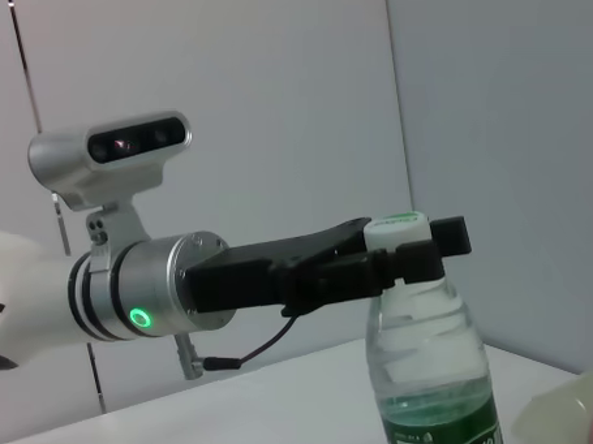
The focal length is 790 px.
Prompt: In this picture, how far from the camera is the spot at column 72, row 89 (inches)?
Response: The camera is 32.3 in from the spot at column 72, row 89.

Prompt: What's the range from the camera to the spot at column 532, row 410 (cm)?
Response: Approximately 53.4 cm.

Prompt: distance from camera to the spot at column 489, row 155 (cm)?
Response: I'd estimate 80.7 cm.

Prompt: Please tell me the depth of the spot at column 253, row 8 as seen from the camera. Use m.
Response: About 0.880 m.

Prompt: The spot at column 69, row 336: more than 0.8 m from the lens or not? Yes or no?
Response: No.

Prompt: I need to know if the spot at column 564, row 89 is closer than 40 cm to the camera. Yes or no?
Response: No.

